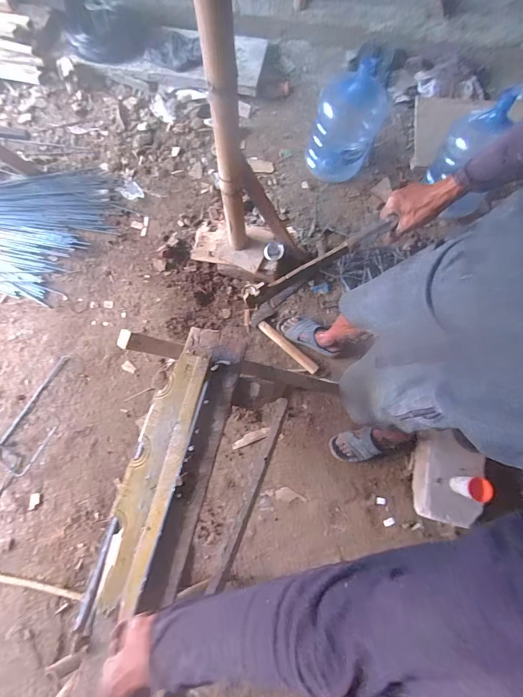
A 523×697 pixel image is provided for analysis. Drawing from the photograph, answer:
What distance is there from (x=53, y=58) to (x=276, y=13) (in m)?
1.25

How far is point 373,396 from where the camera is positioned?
2.596 feet

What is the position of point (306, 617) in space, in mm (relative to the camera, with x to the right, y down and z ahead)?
(39, 244, 334)

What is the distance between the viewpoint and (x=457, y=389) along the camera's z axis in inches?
16.00

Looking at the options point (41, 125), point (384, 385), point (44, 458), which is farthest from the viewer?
point (41, 125)

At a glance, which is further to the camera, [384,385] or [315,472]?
[315,472]

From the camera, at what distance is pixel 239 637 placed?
0.36m

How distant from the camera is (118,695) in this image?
39.1 cm

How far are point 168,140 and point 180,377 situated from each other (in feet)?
5.41

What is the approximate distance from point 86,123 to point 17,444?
5.559ft

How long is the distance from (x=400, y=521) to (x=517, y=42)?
7.908 ft

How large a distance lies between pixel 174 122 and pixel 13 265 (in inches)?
44.50

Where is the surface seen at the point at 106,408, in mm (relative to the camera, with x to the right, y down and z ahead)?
(-627, 233, 1351)

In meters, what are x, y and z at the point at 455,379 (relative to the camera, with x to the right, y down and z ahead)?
(0.226, 0.034, 0.421)

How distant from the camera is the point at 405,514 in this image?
1439 mm

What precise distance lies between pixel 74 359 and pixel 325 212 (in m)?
1.34

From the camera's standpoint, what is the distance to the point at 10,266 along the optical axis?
59.75 inches

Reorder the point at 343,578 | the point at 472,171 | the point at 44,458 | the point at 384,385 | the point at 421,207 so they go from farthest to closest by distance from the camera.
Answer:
the point at 44,458 → the point at 384,385 → the point at 421,207 → the point at 472,171 → the point at 343,578

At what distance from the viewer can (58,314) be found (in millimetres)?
1454

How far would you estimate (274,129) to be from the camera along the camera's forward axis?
5.922ft

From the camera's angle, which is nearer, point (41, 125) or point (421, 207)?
point (421, 207)

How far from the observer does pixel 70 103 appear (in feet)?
5.87

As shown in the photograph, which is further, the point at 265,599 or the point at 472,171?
the point at 472,171
